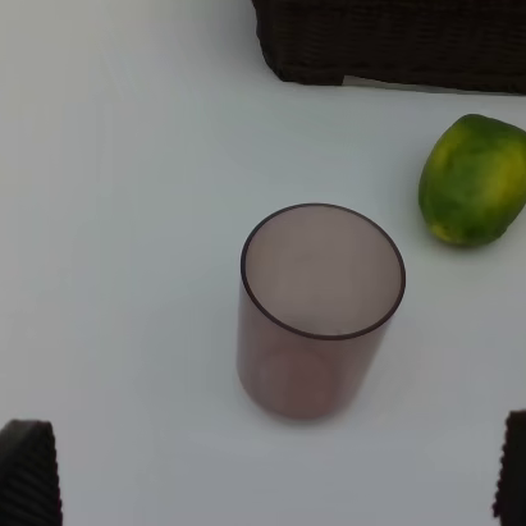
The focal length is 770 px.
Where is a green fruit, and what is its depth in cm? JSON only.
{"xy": [479, 179], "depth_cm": 42.8}
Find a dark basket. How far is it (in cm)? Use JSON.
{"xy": [444, 28], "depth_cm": 48.8}
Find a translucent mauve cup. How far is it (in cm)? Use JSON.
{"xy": [319, 310], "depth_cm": 38.6}
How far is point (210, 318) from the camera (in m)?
0.424
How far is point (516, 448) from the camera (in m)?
0.115
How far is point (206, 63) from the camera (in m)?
0.543
